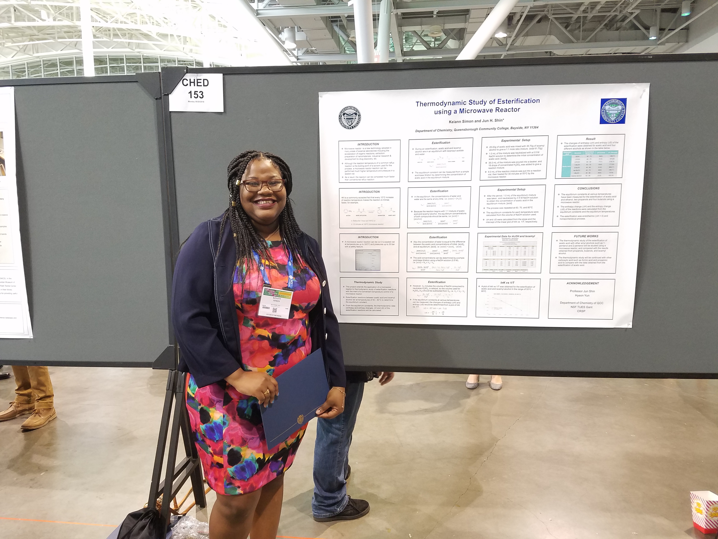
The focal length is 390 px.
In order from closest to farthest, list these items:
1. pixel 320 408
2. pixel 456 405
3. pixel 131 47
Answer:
1. pixel 320 408
2. pixel 456 405
3. pixel 131 47

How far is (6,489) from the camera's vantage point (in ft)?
6.76

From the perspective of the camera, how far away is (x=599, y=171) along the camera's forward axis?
1338mm

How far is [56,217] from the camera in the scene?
148cm

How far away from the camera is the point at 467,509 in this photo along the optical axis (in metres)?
1.90

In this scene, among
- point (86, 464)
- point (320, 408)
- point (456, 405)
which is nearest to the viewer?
point (320, 408)

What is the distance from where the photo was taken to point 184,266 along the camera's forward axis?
1.05m

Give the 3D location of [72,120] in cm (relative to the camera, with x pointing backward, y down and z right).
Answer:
(-142, -55, -106)

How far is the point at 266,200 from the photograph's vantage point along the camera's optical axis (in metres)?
1.12

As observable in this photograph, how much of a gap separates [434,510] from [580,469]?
94 cm

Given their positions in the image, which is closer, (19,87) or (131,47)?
(19,87)

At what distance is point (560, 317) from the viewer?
4.65ft

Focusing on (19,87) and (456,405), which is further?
(456,405)

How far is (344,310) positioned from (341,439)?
26.9 inches

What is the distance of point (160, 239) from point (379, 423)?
1.97 meters

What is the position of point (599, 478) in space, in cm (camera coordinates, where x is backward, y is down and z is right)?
(-212, 114, 132)

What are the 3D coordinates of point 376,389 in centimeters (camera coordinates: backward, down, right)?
(-333, 103, 15)

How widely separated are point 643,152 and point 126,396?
3.69m

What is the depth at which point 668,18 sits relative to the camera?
614 cm

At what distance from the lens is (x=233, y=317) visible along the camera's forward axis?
42.6 inches

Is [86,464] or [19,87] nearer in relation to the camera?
[19,87]

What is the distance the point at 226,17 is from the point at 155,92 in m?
5.57

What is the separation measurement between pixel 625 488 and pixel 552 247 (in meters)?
1.56
